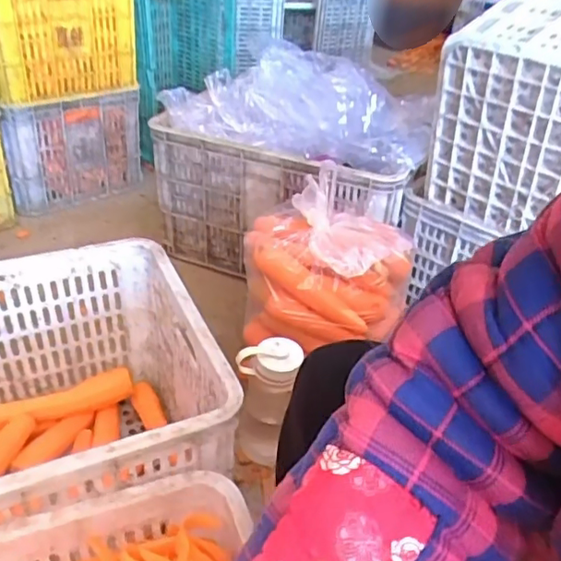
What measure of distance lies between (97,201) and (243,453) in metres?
0.88

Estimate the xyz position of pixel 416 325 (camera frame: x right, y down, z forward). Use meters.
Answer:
(0.064, 0.021, 0.269)

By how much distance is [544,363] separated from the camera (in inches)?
9.00

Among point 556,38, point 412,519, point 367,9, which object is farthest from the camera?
point 367,9

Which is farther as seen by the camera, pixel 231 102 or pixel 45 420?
pixel 231 102

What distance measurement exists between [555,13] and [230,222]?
2.217ft

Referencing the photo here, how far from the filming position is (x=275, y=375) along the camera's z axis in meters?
0.77

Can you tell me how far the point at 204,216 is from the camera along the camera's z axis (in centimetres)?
118.0

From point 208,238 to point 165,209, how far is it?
0.11 m

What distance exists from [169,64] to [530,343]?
64.93 inches

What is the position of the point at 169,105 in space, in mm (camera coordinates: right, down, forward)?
(-221, -347, 1137)

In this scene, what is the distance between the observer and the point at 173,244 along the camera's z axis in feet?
4.15

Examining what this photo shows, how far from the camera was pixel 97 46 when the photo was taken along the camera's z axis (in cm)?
123.3

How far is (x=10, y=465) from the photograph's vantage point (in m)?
0.77

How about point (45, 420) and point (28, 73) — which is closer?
point (45, 420)

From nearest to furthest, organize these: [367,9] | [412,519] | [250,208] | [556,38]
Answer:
[412,519]
[556,38]
[250,208]
[367,9]

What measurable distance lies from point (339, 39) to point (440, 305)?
1871mm

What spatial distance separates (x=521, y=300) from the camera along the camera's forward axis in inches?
9.22

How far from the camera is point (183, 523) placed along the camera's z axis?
0.54 metres

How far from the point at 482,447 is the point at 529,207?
744mm

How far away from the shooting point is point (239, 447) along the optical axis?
871mm

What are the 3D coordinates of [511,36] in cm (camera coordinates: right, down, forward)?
(33.3, -35.2, 82.6)

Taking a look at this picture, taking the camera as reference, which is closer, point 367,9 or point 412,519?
point 412,519
